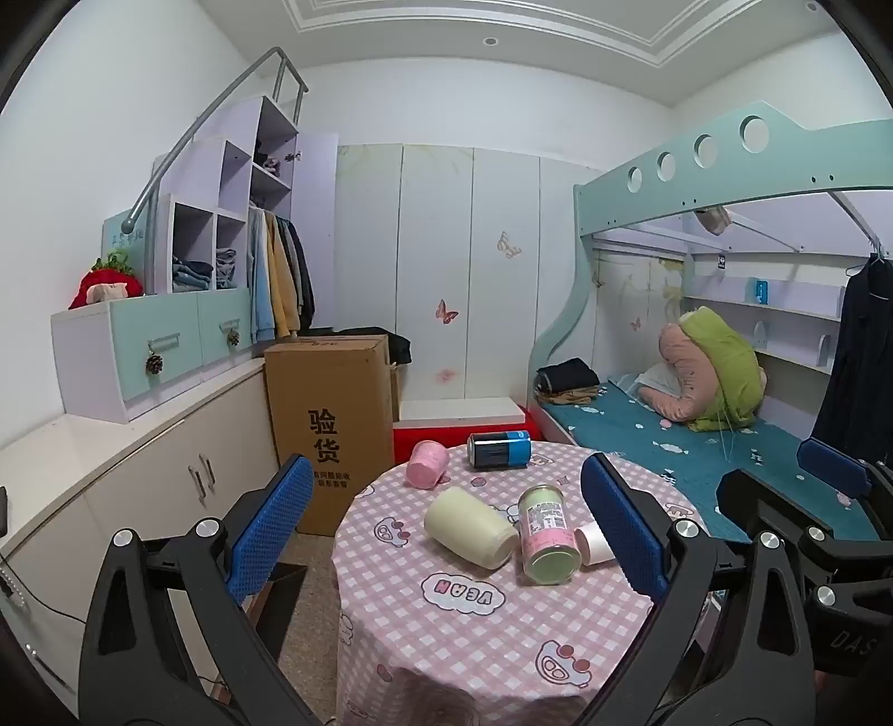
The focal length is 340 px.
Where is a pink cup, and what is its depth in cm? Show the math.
Pixel: (427, 463)
Endpoints: (409, 458), (445, 472)
Size in the image = sqrt((445 - 409)^2 + (472 - 458)^2) = 39 px
Actual size ≈ 6.6 cm
Distance from the camera = focal length * actual size / size in the image = 340 * 6.6 / 39 = 57.5 cm
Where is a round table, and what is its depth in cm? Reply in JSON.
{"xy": [446, 631], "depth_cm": 27.6}
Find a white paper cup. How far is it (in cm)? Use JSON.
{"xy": [594, 544], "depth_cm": 34.4}
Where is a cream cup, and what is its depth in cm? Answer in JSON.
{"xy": [470, 527], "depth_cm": 37.6}
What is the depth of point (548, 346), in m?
1.973
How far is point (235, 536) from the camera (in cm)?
6.5
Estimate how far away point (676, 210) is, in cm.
97.7
